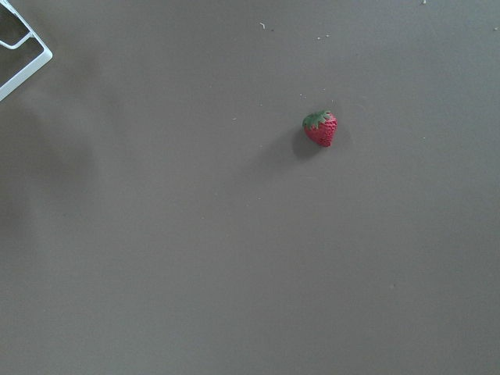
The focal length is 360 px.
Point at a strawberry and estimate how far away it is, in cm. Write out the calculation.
Location: (320, 124)
Endpoints: (303, 120), (335, 132)
Size in pixels = sqrt((335 - 303)**2 + (132 - 120)**2) = 34 px
Physical size ~ 3.3 cm
Distance = focal length * physical size / size in pixels = 360 * 3.3 / 34 = 34.9 cm
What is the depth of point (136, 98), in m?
0.380
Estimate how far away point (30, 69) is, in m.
0.376
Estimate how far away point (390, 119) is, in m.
0.379
